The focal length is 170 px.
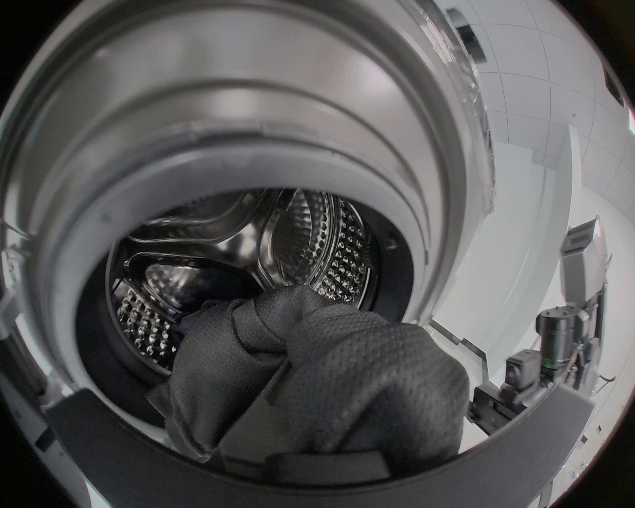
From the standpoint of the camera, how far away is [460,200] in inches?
5.28

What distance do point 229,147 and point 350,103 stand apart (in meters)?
0.06

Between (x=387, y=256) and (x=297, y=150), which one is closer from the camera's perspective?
(x=297, y=150)

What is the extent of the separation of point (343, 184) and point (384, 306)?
0.18 metres

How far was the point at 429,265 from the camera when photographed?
171mm

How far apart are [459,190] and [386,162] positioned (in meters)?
0.10

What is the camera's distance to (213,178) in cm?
4.5

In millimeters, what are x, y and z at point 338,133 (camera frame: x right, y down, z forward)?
(9, -51, 64)

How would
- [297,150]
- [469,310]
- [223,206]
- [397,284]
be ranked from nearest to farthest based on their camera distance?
[297,150] < [397,284] < [223,206] < [469,310]

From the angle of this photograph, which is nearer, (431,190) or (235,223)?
(431,190)

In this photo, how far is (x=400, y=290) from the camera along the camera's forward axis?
169 mm

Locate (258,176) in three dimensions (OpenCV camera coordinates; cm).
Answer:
(-2.0, -2.5, 5.2)

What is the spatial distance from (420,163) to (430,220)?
0.186 feet

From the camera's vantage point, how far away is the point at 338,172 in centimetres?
6.4

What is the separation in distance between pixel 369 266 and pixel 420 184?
0.375ft

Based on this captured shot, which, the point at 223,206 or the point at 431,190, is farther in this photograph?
the point at 223,206

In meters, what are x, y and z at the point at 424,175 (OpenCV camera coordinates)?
(0.077, -0.056, 0.105)

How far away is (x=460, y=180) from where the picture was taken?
0.12 m

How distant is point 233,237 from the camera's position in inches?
12.46

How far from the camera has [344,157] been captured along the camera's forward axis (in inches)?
2.53

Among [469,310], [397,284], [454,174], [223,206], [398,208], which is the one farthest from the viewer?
[469,310]

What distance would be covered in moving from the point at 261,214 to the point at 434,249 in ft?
0.97

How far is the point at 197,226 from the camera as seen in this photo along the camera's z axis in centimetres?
27.8
